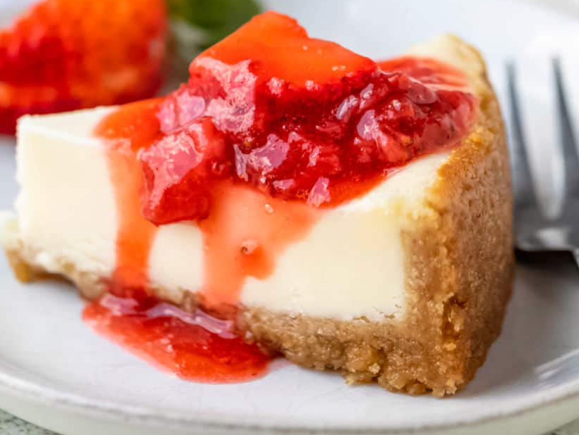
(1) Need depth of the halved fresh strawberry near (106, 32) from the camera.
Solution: 16.4in
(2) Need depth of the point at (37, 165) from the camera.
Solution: 14.8in
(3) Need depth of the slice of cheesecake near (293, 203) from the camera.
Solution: 14.0in
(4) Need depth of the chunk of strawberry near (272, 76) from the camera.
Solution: 14.2in
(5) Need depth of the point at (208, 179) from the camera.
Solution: 14.1in
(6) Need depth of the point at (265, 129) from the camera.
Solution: 14.1in
